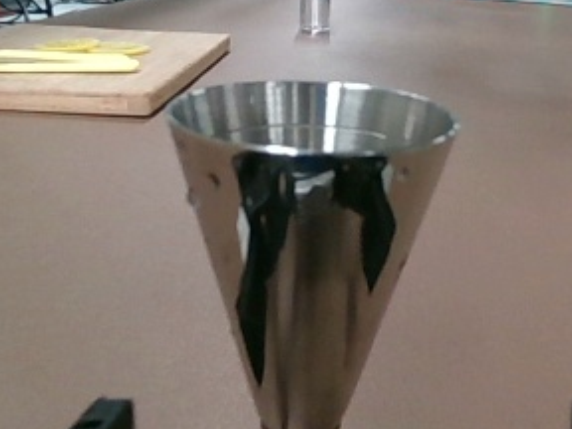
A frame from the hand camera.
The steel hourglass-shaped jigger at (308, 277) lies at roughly 5.2 inches from the camera.
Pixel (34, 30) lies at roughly 34.2 inches from the camera.
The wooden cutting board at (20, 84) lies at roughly 23.5 inches from the camera.
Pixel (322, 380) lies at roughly 5.7 inches from the camera.
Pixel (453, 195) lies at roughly 17.0 inches from the camera.
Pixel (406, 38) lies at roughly 41.5 inches from the camera.
